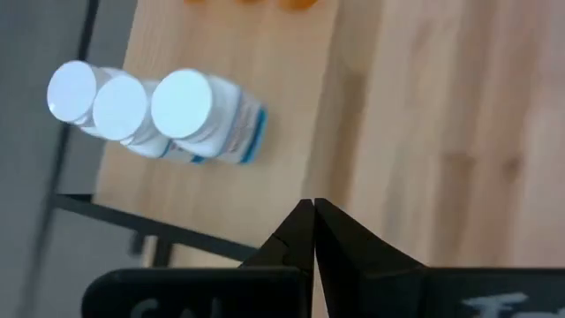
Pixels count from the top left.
For the white bottle at 207,114, the width is 4.6 centimeters.
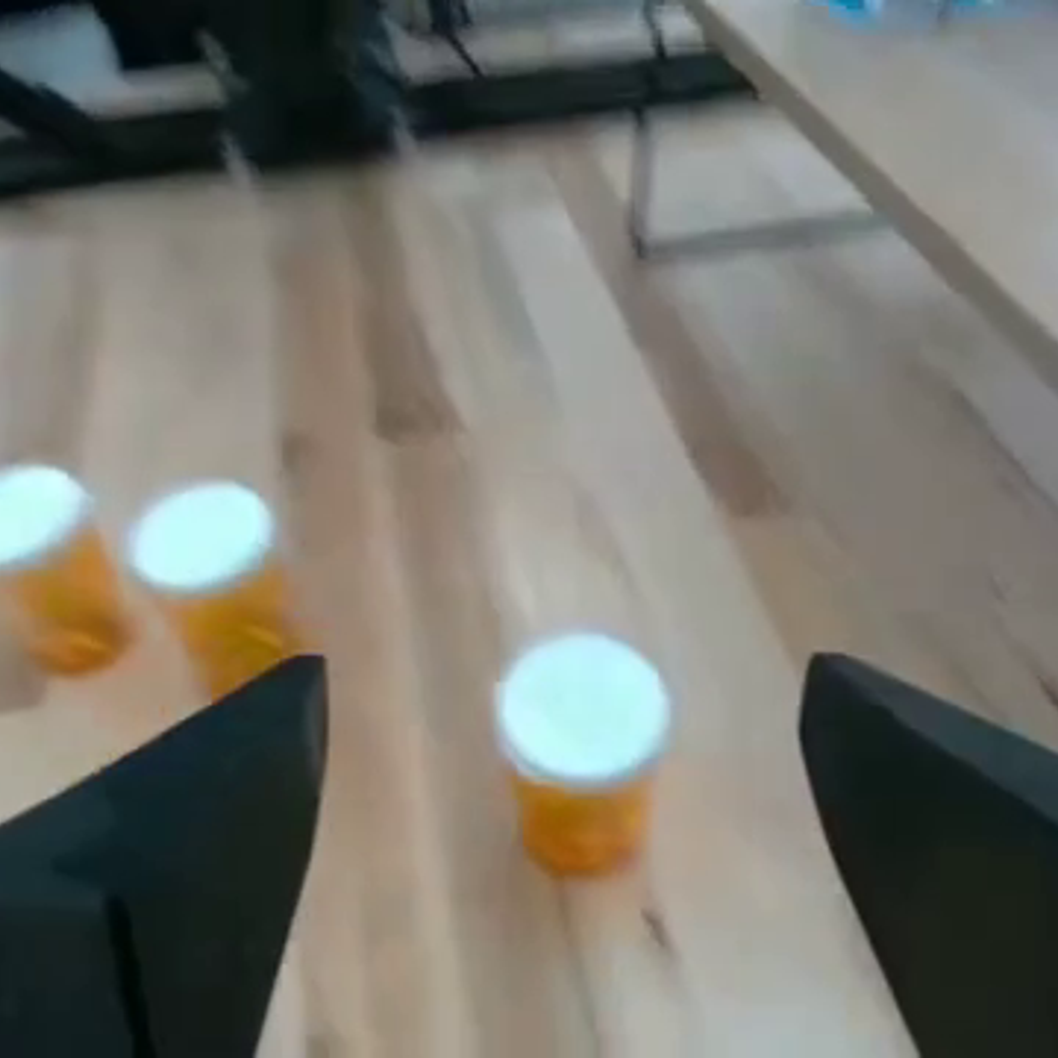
For the orange white-capped bottle at 583,706, the width is 4.0 centimeters.
